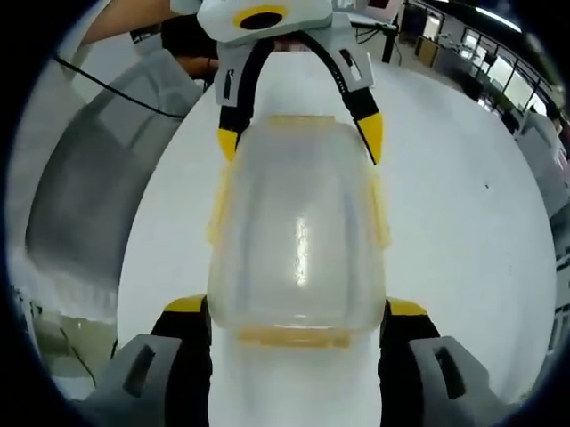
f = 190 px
Comparing the point at (272, 129) and the point at (183, 77), the smaller distance from the camera belongs to the point at (272, 129).
The estimated depth of the point at (179, 181) from the camera is 8.8 in.
The point at (272, 129) lies at a distance from the point at (161, 152) of about 10.0 in.
From the point at (173, 116) to the point at (179, 181) it is 6.7 in.
A straight line from the point at (226, 342) to the point at (183, 77) would be 18.7 in long.
Out of the point at (226, 342) and the point at (161, 152), the one further from the camera is the point at (161, 152).
